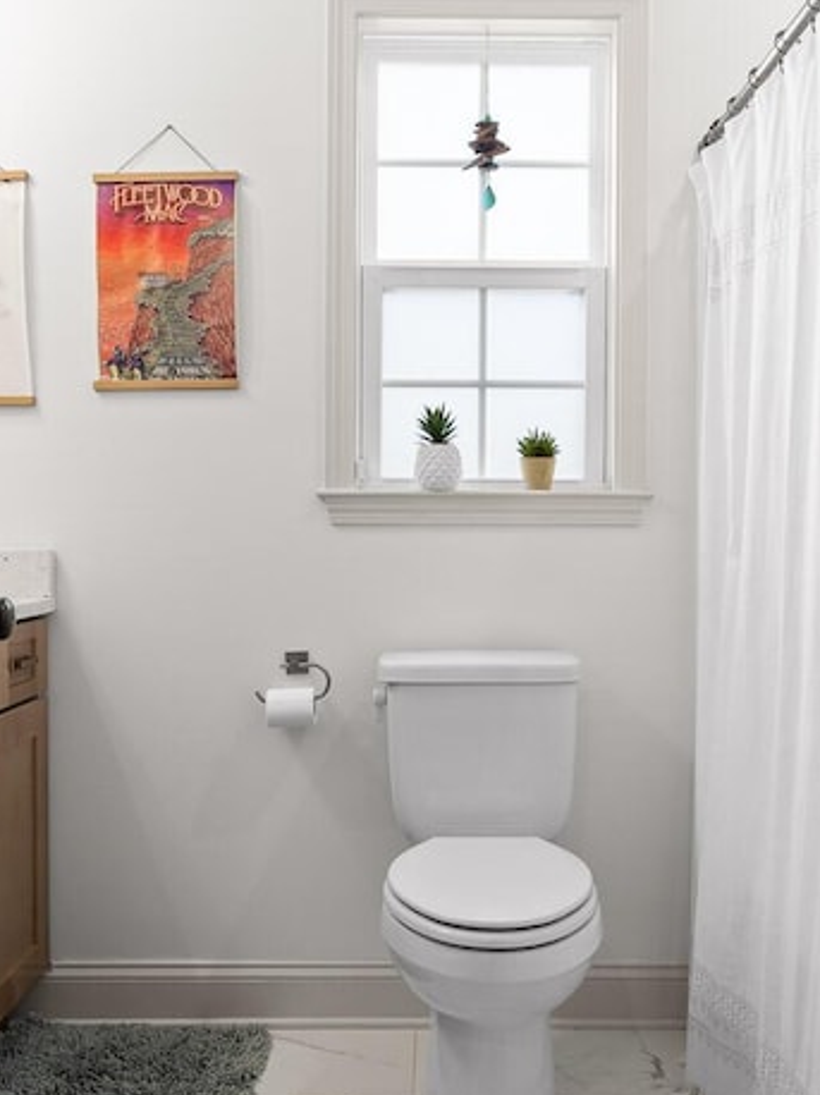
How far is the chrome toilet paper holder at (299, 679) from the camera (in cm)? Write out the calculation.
Edge pixels: (256, 691), (330, 691)
Real size ≈ 15.0 cm
Size in the image = 330 - 256 = 74 px
Focal length ≈ 1200 px
Depth = focal length * real size / size in the image = 1200 * 15.0 / 74 = 243.2 cm
